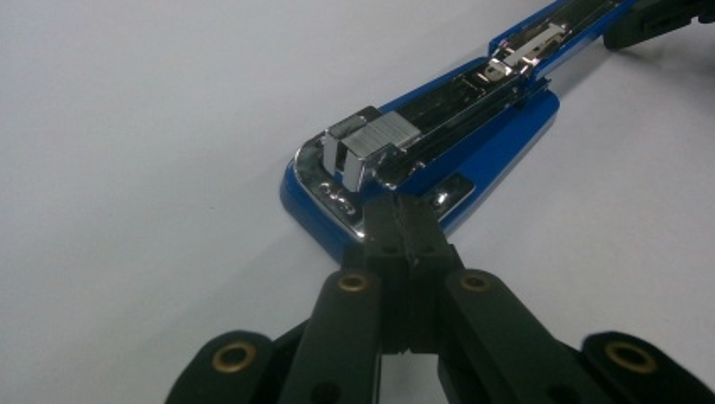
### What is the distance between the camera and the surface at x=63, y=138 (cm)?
~13.8 cm

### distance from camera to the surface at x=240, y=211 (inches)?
~5.1 in

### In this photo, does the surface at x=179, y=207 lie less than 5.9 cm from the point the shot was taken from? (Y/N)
N

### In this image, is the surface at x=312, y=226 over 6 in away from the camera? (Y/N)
N

